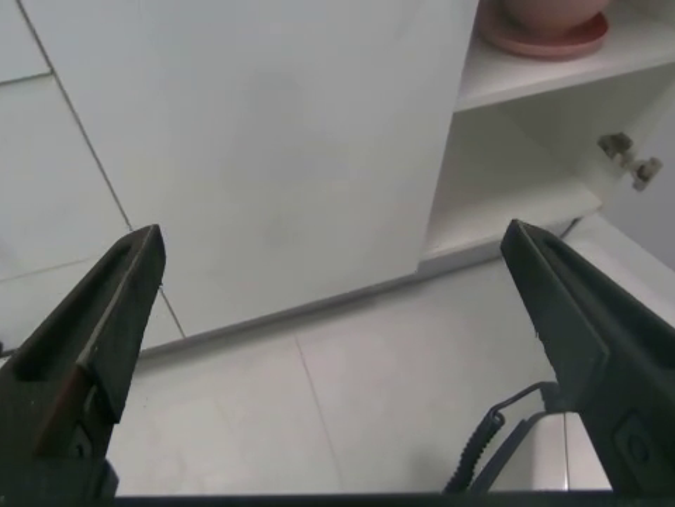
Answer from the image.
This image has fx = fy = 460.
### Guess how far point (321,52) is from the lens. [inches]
Roughly 16.3 in

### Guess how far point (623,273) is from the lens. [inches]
Roughly 35.7 in

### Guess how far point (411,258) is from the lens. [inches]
Roughly 28.5 in

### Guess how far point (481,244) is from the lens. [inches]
Roughly 31.1 in

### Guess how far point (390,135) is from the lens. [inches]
Roughly 20.4 in

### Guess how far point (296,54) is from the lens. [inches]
Roughly 16.0 in

